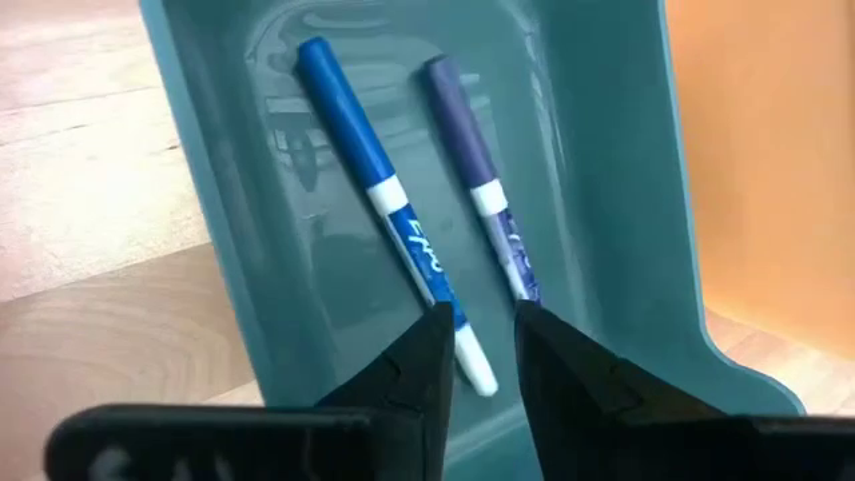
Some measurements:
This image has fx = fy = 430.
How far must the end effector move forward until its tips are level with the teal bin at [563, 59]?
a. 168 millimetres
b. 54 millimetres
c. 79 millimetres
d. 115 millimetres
c
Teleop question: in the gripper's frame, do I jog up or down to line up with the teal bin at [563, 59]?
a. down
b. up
b
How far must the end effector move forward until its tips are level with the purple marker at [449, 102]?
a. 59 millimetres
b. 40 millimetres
a
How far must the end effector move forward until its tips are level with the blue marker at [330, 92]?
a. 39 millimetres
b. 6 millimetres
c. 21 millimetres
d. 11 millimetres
a
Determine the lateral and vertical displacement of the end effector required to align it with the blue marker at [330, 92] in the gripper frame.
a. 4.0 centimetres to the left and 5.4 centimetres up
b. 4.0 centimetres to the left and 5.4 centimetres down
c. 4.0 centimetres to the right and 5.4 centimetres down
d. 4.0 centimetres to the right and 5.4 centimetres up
a
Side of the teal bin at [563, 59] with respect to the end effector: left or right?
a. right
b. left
a
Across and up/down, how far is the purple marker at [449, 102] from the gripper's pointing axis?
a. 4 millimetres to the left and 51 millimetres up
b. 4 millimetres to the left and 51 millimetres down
a
